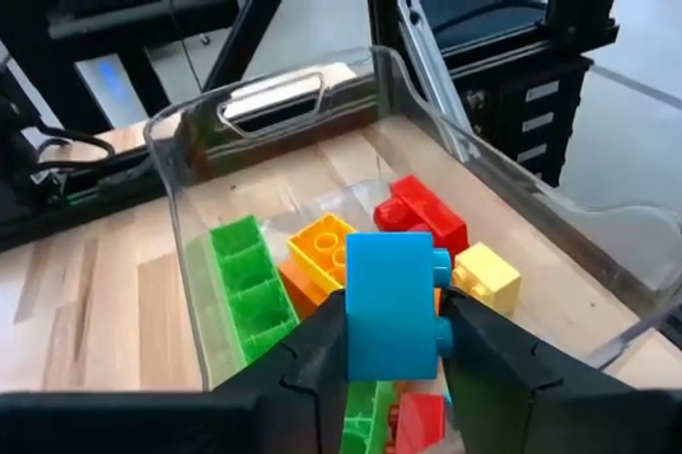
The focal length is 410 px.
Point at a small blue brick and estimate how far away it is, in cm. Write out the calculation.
Position in the image: (396, 267)
Edge pixels: (397, 233), (397, 379)
Apparent span = 379 - 233 = 146 px
True span ≈ 3.1 cm
Depth = focal length × true span / apparent span = 410 × 3.1 / 146 = 8.7 cm
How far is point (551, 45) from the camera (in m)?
0.462
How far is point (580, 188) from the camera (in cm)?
146.1
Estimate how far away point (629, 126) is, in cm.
168.4
